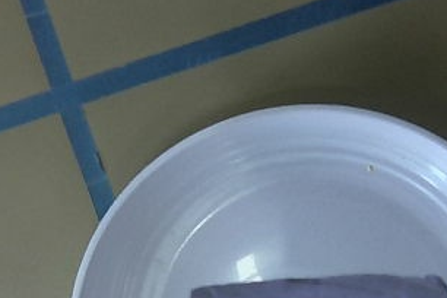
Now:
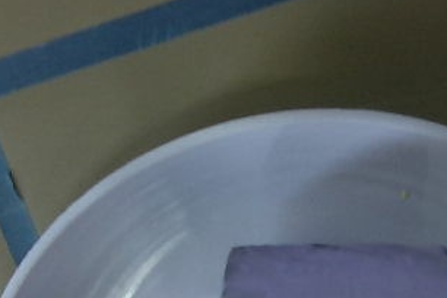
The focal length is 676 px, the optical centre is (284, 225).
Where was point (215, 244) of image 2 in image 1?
[238, 205]
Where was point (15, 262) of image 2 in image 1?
[98, 219]
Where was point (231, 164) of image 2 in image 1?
[249, 145]
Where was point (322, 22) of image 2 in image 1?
[312, 49]
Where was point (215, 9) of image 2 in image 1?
[239, 41]
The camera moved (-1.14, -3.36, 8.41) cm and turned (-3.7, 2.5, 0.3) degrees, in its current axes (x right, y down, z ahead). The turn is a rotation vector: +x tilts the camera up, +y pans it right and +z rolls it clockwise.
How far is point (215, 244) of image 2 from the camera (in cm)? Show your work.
In image 1: (238, 205)
Lens distortion: small
With the camera's turn undone = (238, 205) rotated by (3.7, -2.5, -0.3) degrees = (208, 161)
Disparity in y = 161 - 244 = -83 px
Pixels from centre = 161 - 225 = -64 px
Depth = (focal length · move down - pixels from centre · move ahead) / disparity = (676 · (-3.36) - (-64) · 8.41) / (-83) = (-2271.36 - (-538.24)) / (-83) = -1733.12 / (-83) = 20.9 cm
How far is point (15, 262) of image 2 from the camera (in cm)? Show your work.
In image 1: (98, 219)
Lens distortion: small
With the camera's turn undone = (98, 219) rotated by (3.7, -2.5, -0.3) degrees = (65, 176)
Disparity in y = 176 - 262 = -86 px
Pixels from centre = 176 - 225 = -49 px
Depth = (focal length · move down - pixels from centre · move ahead) / disparity = (676 · (-3.36) - (-49) · 8.41) / (-86) = (-2271.36 - (-412.09)) / (-86) = -1859.27 / (-86) = 21.6 cm
